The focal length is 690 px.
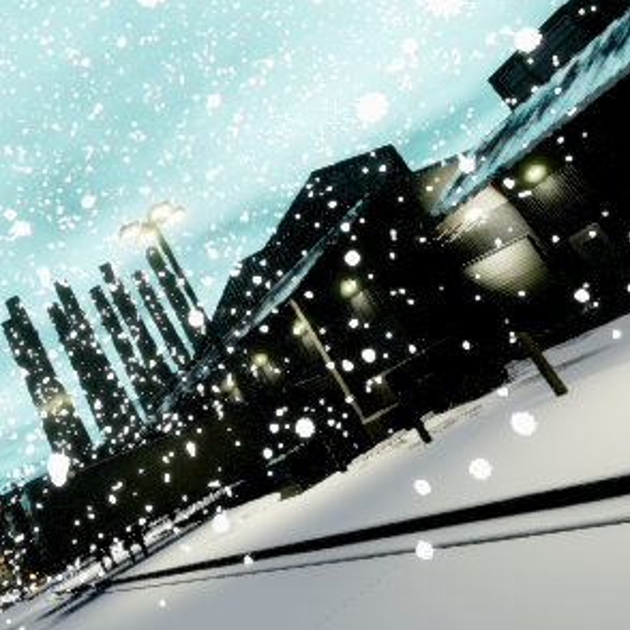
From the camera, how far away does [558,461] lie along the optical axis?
8745 millimetres

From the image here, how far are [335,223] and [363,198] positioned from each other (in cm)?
267

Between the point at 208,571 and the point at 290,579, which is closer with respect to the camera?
the point at 290,579

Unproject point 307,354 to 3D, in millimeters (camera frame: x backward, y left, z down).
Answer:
(-35785, 714, 1848)

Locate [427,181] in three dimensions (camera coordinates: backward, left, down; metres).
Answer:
(-29.26, -4.32, -5.63)

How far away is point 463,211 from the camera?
1161 inches

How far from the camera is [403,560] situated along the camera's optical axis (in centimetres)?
918

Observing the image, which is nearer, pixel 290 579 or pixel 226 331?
pixel 290 579

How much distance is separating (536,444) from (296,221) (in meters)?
23.9

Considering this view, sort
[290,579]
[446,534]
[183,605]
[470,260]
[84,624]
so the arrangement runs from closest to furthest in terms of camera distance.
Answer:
[446,534] → [290,579] → [183,605] → [84,624] → [470,260]

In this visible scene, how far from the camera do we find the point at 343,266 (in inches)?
1221

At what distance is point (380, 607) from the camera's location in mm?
7858

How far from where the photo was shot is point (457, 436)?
14992mm

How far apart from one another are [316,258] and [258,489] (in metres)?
16.2

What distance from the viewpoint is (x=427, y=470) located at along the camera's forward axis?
506 inches

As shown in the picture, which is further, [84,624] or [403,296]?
[403,296]

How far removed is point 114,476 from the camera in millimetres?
26982

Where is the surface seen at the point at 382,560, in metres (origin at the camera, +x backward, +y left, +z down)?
(-9.71, -0.73, 3.12)

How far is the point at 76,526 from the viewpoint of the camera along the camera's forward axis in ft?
84.2

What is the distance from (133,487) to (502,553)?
22.0 meters

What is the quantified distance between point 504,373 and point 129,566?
52.8ft

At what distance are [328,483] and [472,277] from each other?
1257 cm

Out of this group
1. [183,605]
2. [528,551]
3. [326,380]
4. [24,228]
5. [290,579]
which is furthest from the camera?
[326,380]
